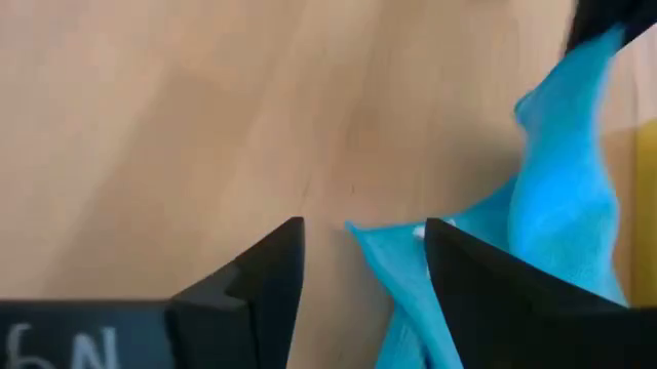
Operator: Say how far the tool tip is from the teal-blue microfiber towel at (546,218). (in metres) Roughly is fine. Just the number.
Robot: 0.10
